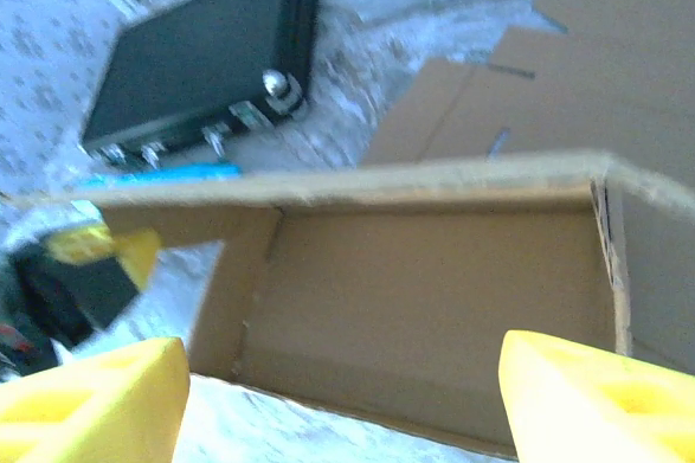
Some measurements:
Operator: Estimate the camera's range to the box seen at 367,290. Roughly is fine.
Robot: 37 centimeters
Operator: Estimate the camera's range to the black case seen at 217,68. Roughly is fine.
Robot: 49 centimeters
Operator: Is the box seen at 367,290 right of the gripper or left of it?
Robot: right
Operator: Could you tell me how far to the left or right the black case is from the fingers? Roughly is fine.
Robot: left: 13 centimeters
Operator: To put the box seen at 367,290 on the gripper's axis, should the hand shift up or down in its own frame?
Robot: down
